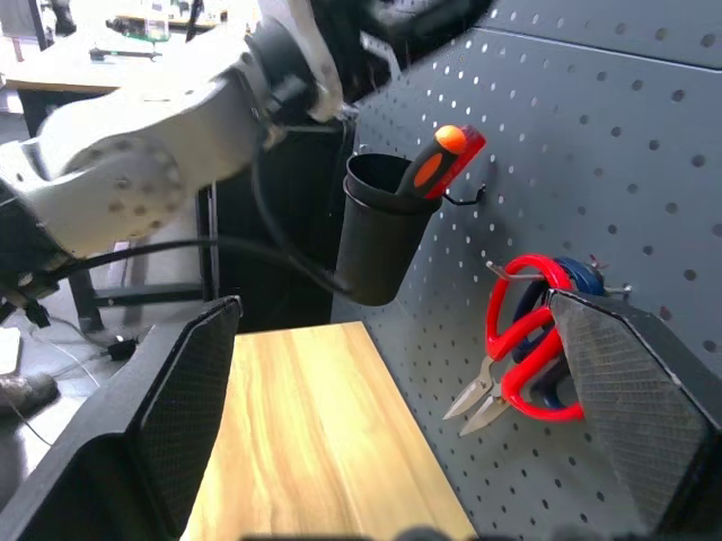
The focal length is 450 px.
Input: Looking at this photo, what's the depth of the spot at pixel (x=26, y=179)?
Output: The spot at pixel (x=26, y=179) sits 19.7 cm from the camera.
Input: Looking at this photo, what's the depth of the spot at pixel (x=239, y=378)?
Output: The spot at pixel (x=239, y=378) sits 51.7 cm from the camera.
Input: Looking at this photo, what's the depth of the spot at pixel (x=164, y=413)?
Output: The spot at pixel (x=164, y=413) sits 6.8 cm from the camera.
Input: Looking at this photo, what's the depth of the spot at pixel (x=633, y=354)?
Output: The spot at pixel (x=633, y=354) sits 7.5 cm from the camera.
Input: Looking at this photo, what's the depth of the spot at pixel (x=685, y=289)?
Output: The spot at pixel (x=685, y=289) sits 20.8 cm from the camera.
Input: Looking at this photo, what's the depth of the spot at pixel (x=636, y=333)?
Output: The spot at pixel (x=636, y=333) sits 7.6 cm from the camera.
